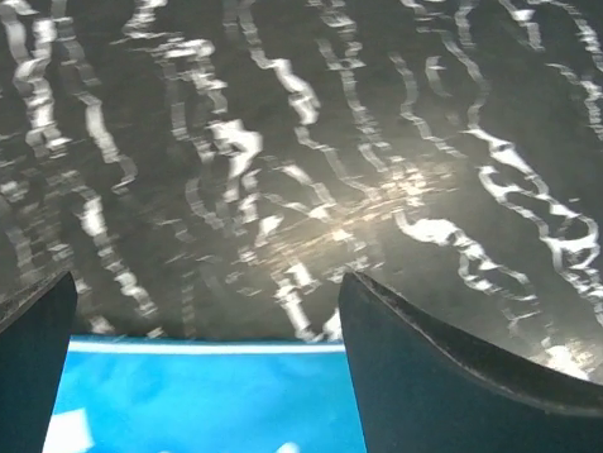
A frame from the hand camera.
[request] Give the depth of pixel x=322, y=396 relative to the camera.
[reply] 32.7 cm
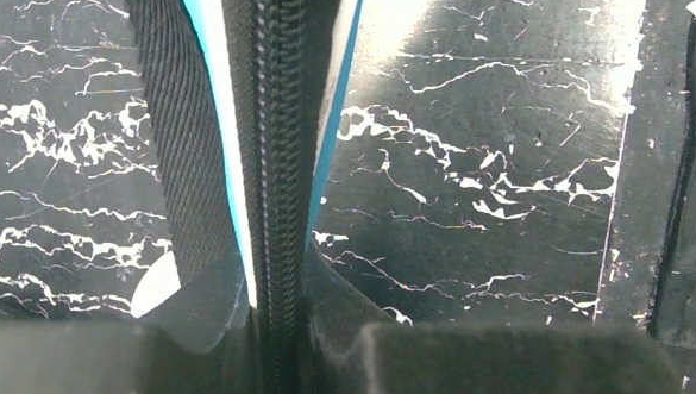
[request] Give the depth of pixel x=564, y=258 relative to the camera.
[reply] 37.0 cm
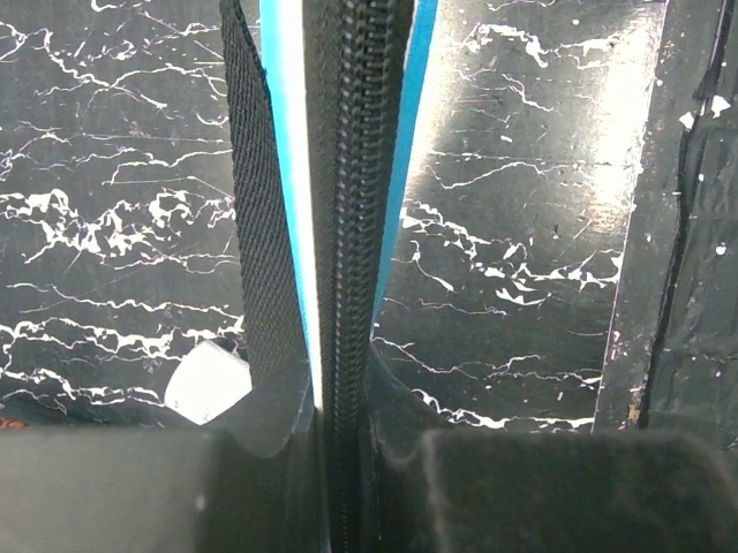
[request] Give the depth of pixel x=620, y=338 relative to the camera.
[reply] 38.0 cm
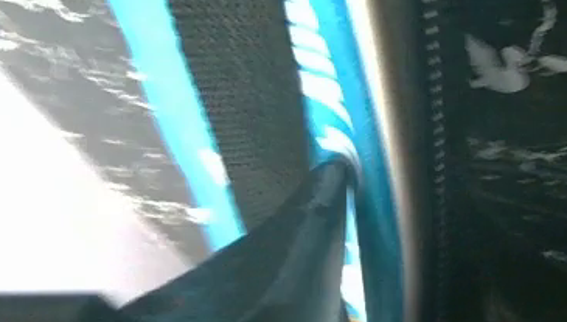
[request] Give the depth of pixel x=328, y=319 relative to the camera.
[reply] 12.0 cm
